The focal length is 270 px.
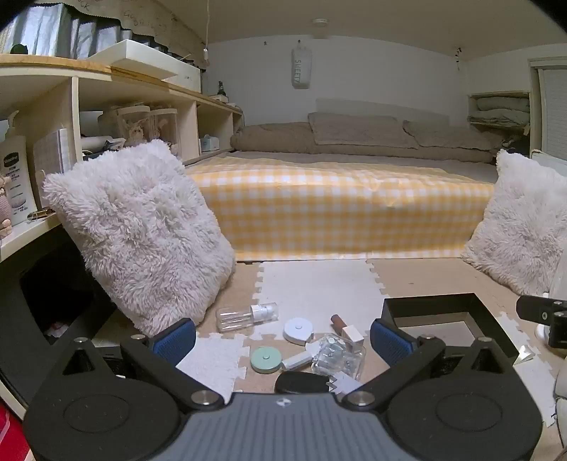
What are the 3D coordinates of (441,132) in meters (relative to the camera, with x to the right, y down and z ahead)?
(1.198, -0.954, 1.575)

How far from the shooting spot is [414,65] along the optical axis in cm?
149.4

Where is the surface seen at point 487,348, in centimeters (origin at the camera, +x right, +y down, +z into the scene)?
(7.4, 3.2, 7.0)

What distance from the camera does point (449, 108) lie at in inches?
64.39

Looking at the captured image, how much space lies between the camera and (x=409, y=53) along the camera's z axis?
144.4cm

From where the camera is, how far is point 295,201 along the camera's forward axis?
2.002ft

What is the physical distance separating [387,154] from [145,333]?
5.487 ft

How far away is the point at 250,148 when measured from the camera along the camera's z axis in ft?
5.092

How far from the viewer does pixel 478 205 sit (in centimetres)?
58.8

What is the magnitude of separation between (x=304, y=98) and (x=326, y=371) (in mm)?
1919

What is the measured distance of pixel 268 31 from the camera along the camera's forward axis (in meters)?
1.401

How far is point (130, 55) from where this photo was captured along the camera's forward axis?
0.363 meters

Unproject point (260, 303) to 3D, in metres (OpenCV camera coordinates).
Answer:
(-0.046, 0.091, 0.544)

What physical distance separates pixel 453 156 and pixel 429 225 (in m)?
1.365

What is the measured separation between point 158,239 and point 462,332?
573mm

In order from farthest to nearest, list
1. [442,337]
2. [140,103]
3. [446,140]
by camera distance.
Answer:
[446,140] > [140,103] > [442,337]

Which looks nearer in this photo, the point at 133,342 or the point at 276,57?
the point at 133,342

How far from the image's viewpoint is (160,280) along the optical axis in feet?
1.327

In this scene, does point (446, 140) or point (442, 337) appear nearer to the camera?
point (442, 337)

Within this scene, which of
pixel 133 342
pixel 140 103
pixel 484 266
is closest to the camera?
pixel 133 342

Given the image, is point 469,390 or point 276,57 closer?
point 469,390

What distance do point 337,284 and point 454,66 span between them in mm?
2296

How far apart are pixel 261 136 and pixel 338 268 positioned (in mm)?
1233
